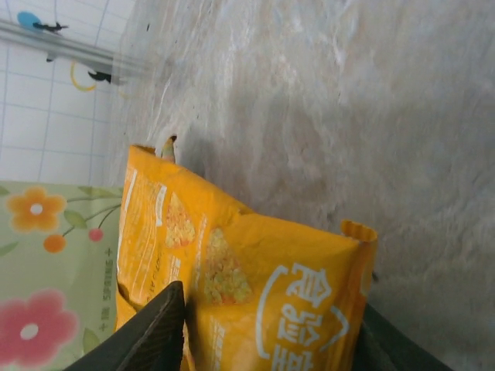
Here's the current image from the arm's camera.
### Which is horizontally closer to the image's right edge, the green packet at (x=59, y=229) or the yellow packet at (x=275, y=287)?
the yellow packet

### If someone pokes the right side of the yellow packet at (x=275, y=287) from the camera's perspective, does it slide farther or closer with respect to the green packet at (x=59, y=229)?
closer

